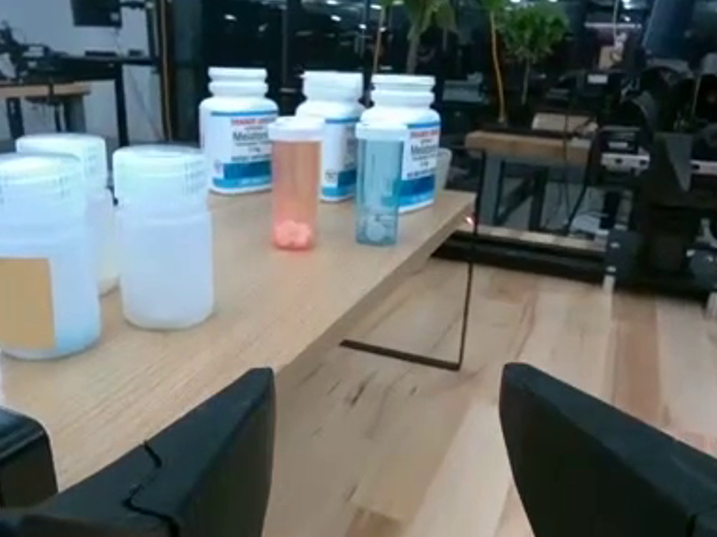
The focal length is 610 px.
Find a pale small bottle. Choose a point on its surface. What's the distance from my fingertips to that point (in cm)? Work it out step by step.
Where the fingertips would meet: pixel (387, 396), depth ≈ 11.0 cm
Pale small bottle: pixel (160, 171), depth ≈ 19.3 cm
Ahead = object depth - fingertip depth = 19.3 - 11.0 = 8.3 cm
Right of the fingertips ≈ -6.4 cm
Down from the fingertips ≈ -5.7 cm
Straight-line distance = sqrt(ahead^2 + right^2 + down^2) = sqrt(8.3^2 + (-6.4)^2 + (-5.7)^2) = 11.9 cm
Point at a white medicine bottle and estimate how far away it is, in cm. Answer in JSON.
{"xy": [239, 111], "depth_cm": 52.6}
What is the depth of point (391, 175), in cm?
30.8
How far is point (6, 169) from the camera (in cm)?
16.8
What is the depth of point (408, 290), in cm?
66.8
